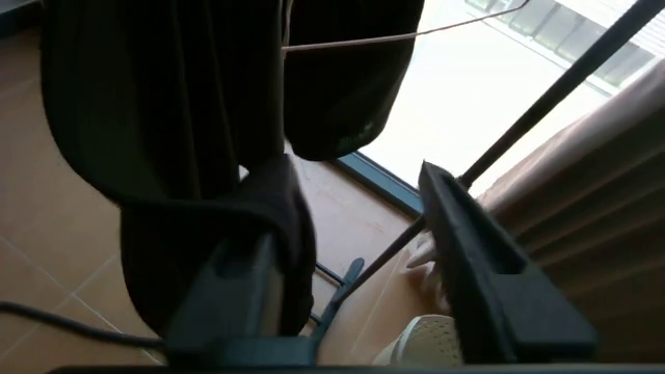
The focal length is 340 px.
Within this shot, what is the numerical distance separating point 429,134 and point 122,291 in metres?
1.213

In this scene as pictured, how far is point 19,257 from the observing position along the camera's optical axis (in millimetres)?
1024

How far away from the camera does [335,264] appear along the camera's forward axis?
1.328 meters

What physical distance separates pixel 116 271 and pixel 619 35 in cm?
131.9

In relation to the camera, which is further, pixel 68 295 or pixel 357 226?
pixel 357 226

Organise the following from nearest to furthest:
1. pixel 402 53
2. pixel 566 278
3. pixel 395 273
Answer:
pixel 402 53
pixel 566 278
pixel 395 273

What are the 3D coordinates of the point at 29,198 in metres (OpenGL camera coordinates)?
(-1.004, -0.048, -1.115)

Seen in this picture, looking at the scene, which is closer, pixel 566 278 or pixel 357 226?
pixel 566 278

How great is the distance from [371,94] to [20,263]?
45.83 inches

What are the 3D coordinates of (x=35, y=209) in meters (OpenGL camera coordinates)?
(-0.975, -0.082, -1.105)

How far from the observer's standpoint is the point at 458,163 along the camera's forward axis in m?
1.328

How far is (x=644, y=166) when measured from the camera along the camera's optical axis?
0.648 m

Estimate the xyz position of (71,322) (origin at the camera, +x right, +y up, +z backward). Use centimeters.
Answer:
(-76.3, -40.7, -98.2)

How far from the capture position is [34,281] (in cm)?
100.6

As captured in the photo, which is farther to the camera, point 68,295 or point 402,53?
point 68,295

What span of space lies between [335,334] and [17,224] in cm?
110.0

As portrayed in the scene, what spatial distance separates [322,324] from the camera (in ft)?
3.849

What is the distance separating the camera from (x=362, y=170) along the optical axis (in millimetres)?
1523

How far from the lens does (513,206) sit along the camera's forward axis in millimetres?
883

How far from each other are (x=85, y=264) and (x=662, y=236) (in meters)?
1.562

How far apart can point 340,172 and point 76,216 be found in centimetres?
102.1

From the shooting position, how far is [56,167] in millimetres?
1194

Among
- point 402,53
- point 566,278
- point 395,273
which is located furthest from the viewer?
point 395,273
